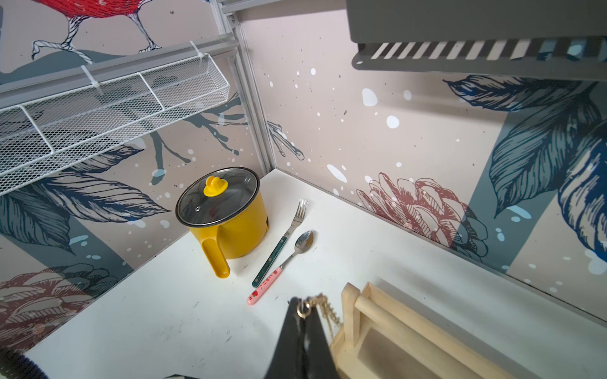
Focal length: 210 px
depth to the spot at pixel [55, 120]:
34 cm
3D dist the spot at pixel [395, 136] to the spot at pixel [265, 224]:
32 cm
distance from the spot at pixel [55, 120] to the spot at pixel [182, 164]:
23 cm
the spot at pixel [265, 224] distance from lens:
49 cm
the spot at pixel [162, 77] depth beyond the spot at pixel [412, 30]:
25 cm
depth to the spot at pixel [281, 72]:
51 cm
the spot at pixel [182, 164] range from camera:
55 cm
